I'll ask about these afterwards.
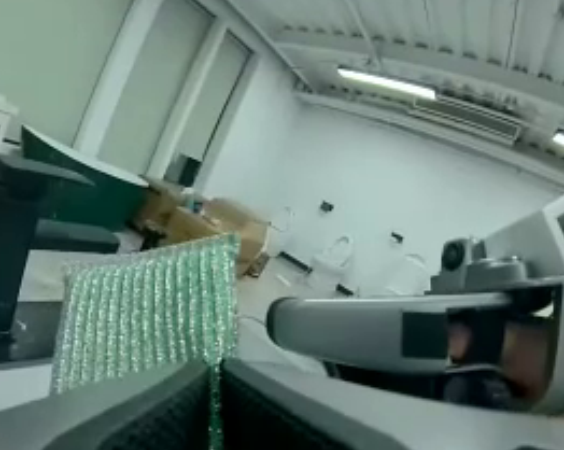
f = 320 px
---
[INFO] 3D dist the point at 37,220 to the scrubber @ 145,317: 0.19 meters
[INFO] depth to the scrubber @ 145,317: 0.12 meters
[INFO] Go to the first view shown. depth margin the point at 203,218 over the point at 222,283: 2.67 meters
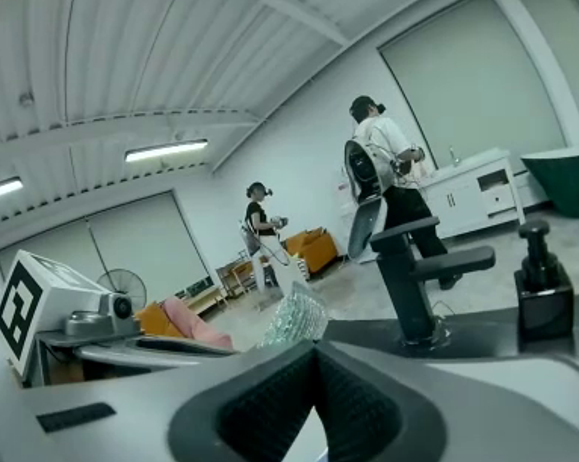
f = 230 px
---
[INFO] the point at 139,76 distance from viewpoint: 1.79 meters
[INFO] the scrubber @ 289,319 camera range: 0.12 meters
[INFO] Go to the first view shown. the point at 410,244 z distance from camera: 4.11 meters
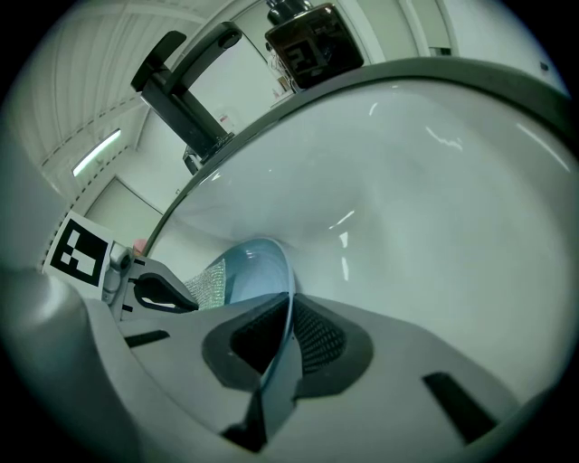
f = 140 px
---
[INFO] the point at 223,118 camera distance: 1.96 meters
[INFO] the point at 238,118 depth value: 2.04 meters
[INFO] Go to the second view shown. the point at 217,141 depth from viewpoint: 3.97 meters
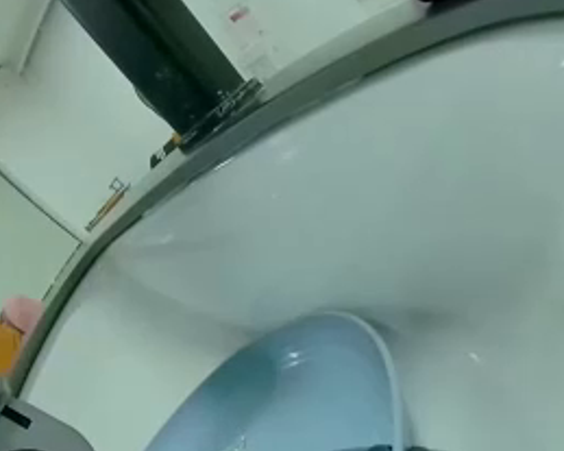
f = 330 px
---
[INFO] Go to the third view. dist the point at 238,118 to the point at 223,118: 0.27 meters
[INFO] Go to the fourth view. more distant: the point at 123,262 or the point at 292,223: the point at 123,262
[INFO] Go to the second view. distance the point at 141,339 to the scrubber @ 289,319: 0.13 meters
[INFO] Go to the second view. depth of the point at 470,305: 1.16 meters
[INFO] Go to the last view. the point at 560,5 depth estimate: 0.07 meters
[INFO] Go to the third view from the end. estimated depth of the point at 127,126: 2.24 meters
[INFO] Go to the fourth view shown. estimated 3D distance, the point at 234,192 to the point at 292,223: 0.04 meters
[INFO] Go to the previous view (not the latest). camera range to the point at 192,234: 0.24 meters
